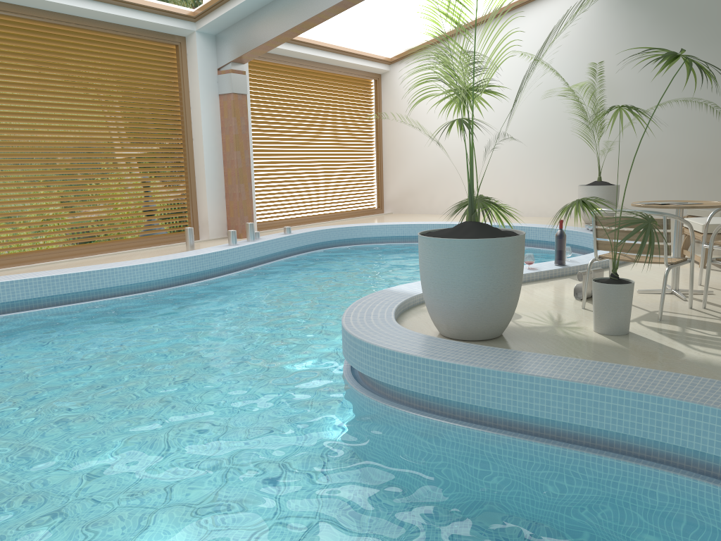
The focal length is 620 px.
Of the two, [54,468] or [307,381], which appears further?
[307,381]

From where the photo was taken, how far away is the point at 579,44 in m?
11.2

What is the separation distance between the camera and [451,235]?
382 cm

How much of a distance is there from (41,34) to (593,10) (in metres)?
8.79

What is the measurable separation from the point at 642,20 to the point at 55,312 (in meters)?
10.0

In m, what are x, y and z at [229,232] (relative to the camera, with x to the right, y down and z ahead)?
(-1.72, -0.49, 8.18)

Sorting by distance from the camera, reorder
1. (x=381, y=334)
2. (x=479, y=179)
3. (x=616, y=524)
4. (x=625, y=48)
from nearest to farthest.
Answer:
(x=616, y=524), (x=381, y=334), (x=625, y=48), (x=479, y=179)

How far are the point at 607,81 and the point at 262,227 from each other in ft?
21.6

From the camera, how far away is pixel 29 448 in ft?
10.1

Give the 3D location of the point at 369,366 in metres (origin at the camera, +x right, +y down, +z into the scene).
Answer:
(0.05, 0.55, 3.59)

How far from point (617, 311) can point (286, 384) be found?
2080 mm

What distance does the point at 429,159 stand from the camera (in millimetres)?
13184

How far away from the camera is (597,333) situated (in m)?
3.91

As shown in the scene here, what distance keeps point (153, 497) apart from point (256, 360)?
1843 millimetres

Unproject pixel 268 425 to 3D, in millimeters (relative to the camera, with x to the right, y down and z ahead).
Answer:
(-483, 816, 3280)

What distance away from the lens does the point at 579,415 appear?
2.87 meters

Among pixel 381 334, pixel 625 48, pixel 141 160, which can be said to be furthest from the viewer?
pixel 625 48

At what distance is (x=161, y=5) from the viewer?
8415mm

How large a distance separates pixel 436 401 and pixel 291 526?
1258 millimetres

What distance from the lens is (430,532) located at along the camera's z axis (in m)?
2.29

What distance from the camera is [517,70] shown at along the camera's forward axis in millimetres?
11845

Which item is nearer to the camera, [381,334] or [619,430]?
[619,430]

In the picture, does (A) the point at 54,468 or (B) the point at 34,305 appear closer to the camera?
(A) the point at 54,468
